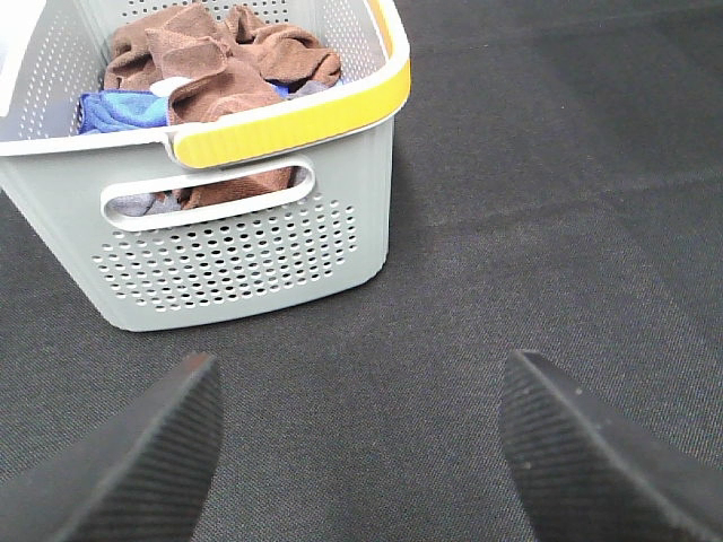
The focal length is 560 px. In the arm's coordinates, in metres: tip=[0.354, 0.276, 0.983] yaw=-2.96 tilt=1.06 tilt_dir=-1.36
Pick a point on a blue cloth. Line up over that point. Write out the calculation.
Blue cloth: at (119, 107)
Spot straight below the gripper: below the image
Gap right in the image ~ -0.213 m
Gap up in the image ~ 0.353 m
Image right, in the arm's axes = (cos(yaw), sin(yaw)) = (cos(-2.96), sin(-2.96)) = (-0.984, -0.181)
Image up, in the arm's axes = (-sin(yaw), cos(yaw)) = (0.181, -0.984)
Move = gap right * image right + gap up * image up = -0.213 * (-0.984, -0.181) + 0.353 * (0.181, -0.984) = (0.273, -0.309) m
Goal = tip + move = (0.354, 0.276) + (0.273, -0.309) = (0.627, -0.033) m
Length of the move = sqrt(0.273**2 + (-0.309)**2) = 0.412 m
Lined up before the move (within 0.02 m)? 0.412 >= 0.02, so no
